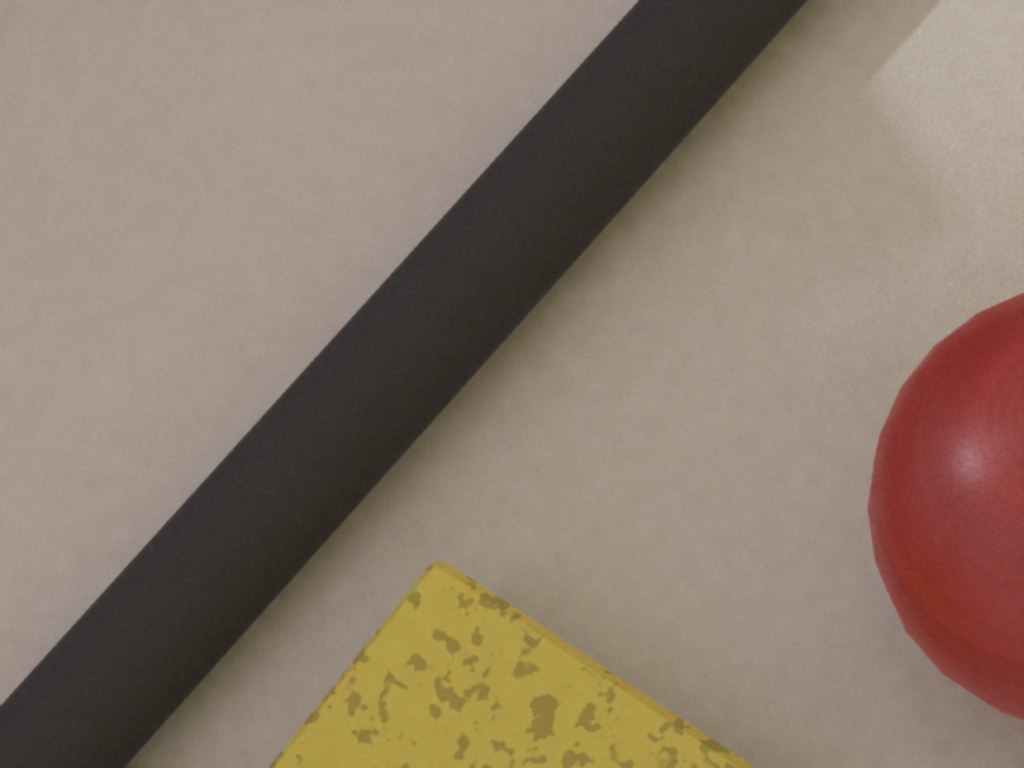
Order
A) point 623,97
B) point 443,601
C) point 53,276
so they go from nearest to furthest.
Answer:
point 443,601 < point 623,97 < point 53,276

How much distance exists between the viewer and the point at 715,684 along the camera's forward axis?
22.48 inches

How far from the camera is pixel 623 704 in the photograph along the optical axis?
0.547 m

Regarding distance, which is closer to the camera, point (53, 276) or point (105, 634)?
point (105, 634)

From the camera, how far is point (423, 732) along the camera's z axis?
0.554 meters

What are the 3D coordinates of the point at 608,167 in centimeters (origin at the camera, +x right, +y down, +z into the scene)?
(1.9, -4.2, 60.3)

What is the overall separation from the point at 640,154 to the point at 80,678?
146 mm

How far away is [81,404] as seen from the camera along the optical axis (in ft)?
2.078

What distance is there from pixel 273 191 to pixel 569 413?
0.281ft

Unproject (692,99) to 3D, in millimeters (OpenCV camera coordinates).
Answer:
(35, -55, 609)

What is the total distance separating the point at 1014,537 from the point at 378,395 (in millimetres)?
141

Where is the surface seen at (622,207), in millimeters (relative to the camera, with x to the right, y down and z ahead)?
(22, -34, 612)

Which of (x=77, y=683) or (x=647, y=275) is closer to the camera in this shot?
(x=77, y=683)

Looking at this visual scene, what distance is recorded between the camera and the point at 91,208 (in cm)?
65.5

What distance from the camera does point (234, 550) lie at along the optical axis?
58.2 centimetres

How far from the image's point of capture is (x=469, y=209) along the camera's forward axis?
601 millimetres

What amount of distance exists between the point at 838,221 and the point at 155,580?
14.8cm

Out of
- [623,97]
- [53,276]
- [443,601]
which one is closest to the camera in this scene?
[443,601]

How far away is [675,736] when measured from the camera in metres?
0.542

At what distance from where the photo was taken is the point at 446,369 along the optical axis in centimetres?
59.5

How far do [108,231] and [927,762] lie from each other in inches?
8.23

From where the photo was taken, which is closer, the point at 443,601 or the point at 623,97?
the point at 443,601

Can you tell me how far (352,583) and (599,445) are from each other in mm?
54
